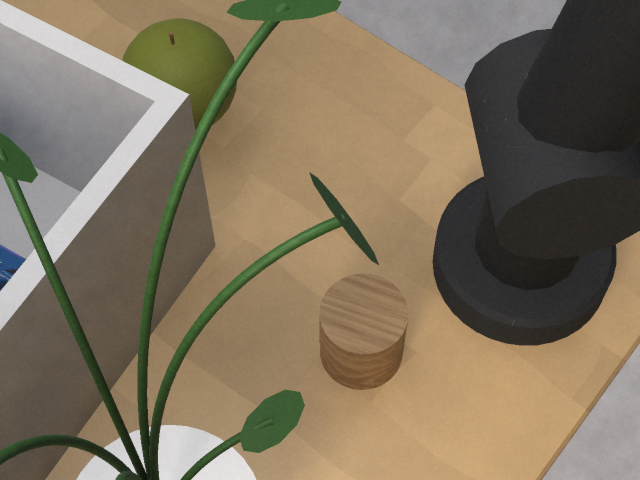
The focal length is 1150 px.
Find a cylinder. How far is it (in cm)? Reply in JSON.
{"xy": [362, 331], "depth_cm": 67.2}
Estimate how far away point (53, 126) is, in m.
0.717
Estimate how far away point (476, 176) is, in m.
0.790
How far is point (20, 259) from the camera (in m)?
0.708
